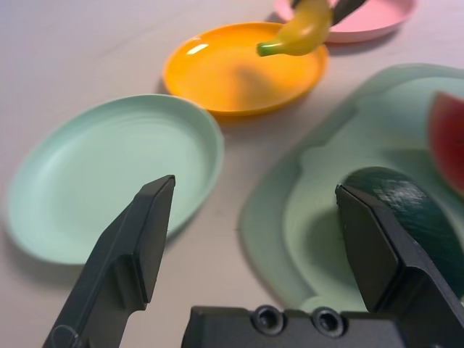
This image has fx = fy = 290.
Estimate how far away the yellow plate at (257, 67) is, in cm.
34.7
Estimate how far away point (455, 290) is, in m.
0.15
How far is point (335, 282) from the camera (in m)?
0.19
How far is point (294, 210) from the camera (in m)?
0.23
